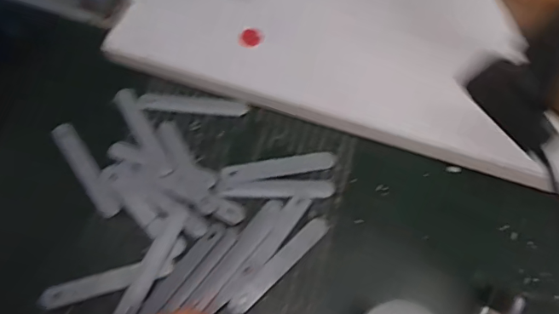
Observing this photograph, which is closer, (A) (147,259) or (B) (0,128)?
(A) (147,259)

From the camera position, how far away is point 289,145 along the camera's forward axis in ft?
1.372

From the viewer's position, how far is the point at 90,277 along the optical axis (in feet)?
1.241

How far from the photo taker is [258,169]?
0.409 metres

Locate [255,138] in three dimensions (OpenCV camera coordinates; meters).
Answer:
(-0.021, -0.016, 0.422)

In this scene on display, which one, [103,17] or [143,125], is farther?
[103,17]

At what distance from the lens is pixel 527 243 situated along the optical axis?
0.383m

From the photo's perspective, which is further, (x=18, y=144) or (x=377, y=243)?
(x=18, y=144)

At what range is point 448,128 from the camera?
40.9 centimetres

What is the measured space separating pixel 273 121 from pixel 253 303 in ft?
0.505

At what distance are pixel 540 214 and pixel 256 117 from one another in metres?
0.250

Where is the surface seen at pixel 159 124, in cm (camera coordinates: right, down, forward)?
(-10.5, -2.9, 43.2)

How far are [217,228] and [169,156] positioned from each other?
7.7 cm

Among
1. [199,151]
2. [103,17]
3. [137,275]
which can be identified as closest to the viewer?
[137,275]

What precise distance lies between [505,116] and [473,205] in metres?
0.121

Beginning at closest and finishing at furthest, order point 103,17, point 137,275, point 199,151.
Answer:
point 137,275 < point 199,151 < point 103,17

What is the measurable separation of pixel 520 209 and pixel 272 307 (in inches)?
8.45

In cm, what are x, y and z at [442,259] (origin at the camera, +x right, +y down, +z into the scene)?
(12.8, 8.0, 37.8)

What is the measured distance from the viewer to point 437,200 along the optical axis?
15.64 inches

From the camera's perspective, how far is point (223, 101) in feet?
1.431

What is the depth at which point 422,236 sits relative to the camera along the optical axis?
15.26 inches

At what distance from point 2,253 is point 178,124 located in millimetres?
197

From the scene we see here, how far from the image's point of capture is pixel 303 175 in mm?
408
